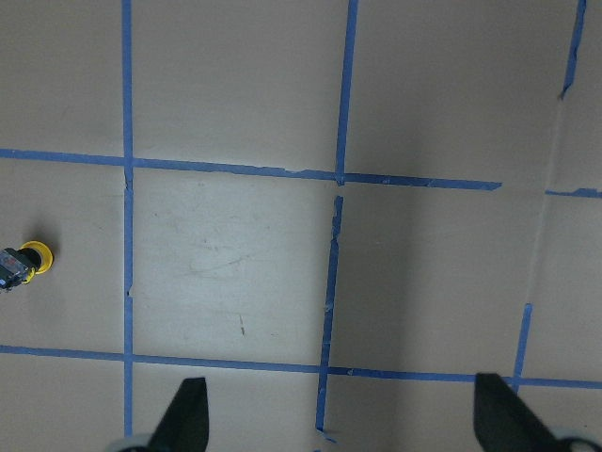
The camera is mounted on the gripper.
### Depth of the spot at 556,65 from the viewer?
Around 477 millimeters

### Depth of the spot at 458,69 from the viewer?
Around 478 millimeters

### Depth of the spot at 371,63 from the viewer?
Around 476 millimeters

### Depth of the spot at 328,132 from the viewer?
Around 489 millimeters

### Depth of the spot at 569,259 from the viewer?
Around 518 millimeters

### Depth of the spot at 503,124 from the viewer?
Around 489 millimeters

